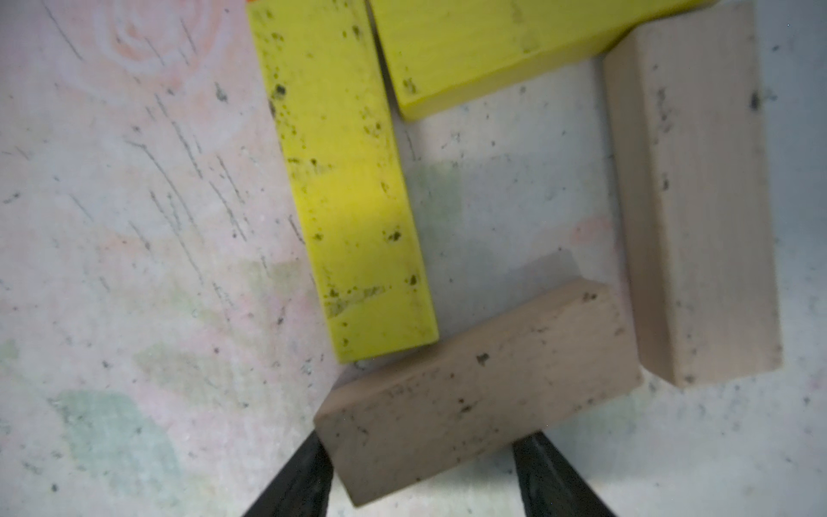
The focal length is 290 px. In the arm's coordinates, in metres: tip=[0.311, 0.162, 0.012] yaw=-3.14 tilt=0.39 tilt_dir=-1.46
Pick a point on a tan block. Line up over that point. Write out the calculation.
Tan block: pixel (506, 392)
Spot straight below the gripper: (419, 434)
Error right in the image ≈ 0.024 m
Error up in the image ≈ 0.021 m
Image right, in the arm's axes = (cos(yaw), sin(yaw)) = (cos(-3.14), sin(-3.14)) = (-1.000, -0.002)
Image up, in the arm's axes = (-sin(yaw), cos(yaw)) = (0.002, -1.000)
Move = error right · image right + error up · image up = 0.024 · (-1.000, -0.002) + 0.021 · (0.002, -1.000) = (-0.024, -0.021) m
Target = tip + move = (0.311, 0.162) + (-0.024, -0.021) = (0.287, 0.141) m
Distance to move = √((-0.024)² + (-0.021)²) = 0.032 m
Lined up before moving (within 0.02 m)? 0.032 ≥ 0.02, so no
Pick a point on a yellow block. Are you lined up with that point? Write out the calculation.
Yellow block: pixel (311, 36)
Spot straight below the gripper: (419, 434)
Error right in the image ≈ -0.027 m
Error up in the image ≈ 0.106 m
Image right, in the arm's axes = (cos(yaw), sin(yaw)) = (cos(-3.14), sin(-3.14)) = (-1.000, -0.002)
Image up, in the arm's axes = (-sin(yaw), cos(yaw)) = (0.002, -1.000)
Move = error right · image right + error up · image up = -0.027 · (-1.000, -0.002) + 0.106 · (0.002, -1.000) = (0.027, -0.106) m
Target = tip + move = (0.311, 0.162) + (0.027, -0.106) = (0.338, 0.056) m
Distance to move = √(0.027² + (-0.106)²) = 0.109 m
Lined up (within 0.02 m)? 0.109 ≥ 0.02, so no
